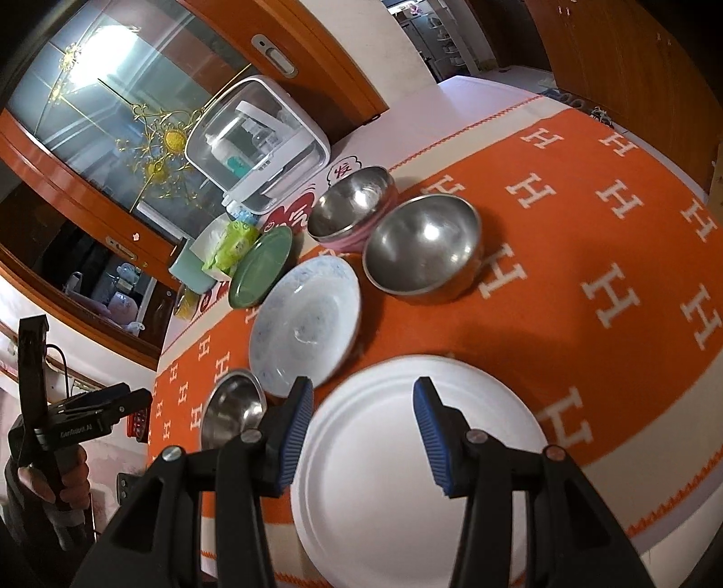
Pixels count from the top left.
**Checking: how far is the spot at pixel (x=515, y=288) from my camera right now, in millimetres? Return JSON.**
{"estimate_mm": 216}

**Checking: how far is the spot at pixel (x=190, y=465) from my camera right now, in millimetres? Return JSON.**
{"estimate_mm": 63}

**Checking: how far is the spot at pixel (x=337, y=223) from my camera right now, in millimetres? Return JSON.**
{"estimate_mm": 340}

**Checking: how far is the spot at pixel (x=129, y=266) from my camera right now, in millimetres? Return JSON.**
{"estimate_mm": 1386}

**Checking: how far is the spot at pixel (x=293, y=332) from my camera right now, in millimetres? Return JSON.**
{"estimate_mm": 345}

**Checking: how far is the spot at pixel (x=190, y=424) from my camera right now, in millimetres? Return JSON.**
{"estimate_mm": 418}

